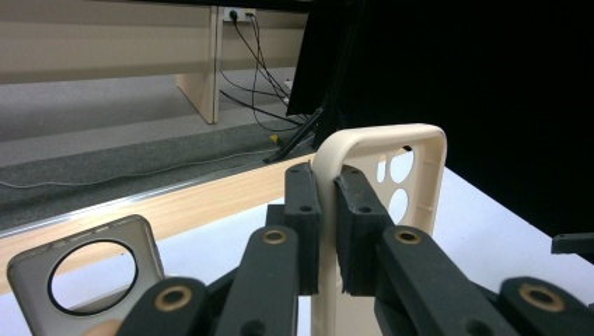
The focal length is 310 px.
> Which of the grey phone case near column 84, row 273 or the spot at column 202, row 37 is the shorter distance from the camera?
I'd say the grey phone case near column 84, row 273.
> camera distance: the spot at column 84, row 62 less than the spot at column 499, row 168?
no
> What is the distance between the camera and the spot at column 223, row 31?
153.3 centimetres or so.
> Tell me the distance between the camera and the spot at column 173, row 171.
148.5 centimetres, roughly.
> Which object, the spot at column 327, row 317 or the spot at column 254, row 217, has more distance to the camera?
That would be the spot at column 254, row 217.
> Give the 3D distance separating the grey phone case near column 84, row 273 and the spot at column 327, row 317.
I'd say 33.8 centimetres.
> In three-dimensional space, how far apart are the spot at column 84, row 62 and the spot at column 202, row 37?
Best guess: 53.5 centimetres.
